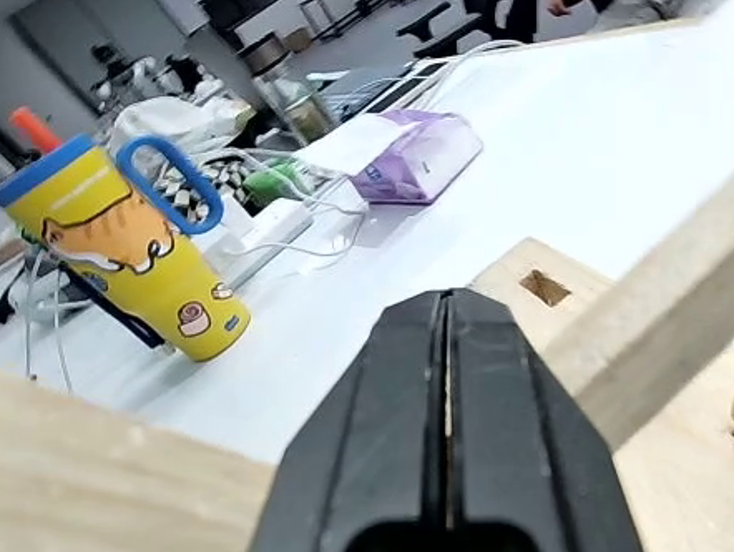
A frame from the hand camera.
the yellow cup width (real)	5.1 inches
